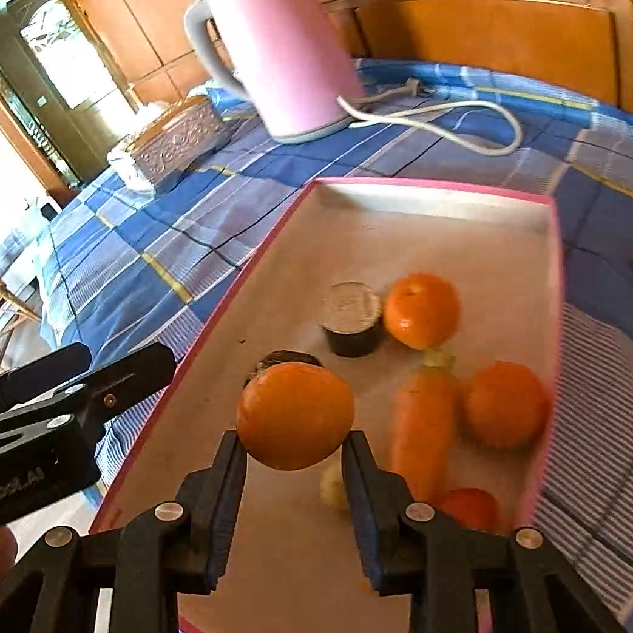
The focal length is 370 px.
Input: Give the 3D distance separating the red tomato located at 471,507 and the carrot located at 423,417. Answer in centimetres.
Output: The distance is about 4 centimetres.
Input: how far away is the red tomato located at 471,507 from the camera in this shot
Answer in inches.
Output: Around 5 inches.
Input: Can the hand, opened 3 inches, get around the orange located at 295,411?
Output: yes
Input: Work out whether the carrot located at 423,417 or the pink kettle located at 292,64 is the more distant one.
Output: The farther one is the pink kettle.
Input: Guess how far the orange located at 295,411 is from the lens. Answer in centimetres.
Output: 11 centimetres, roughly.
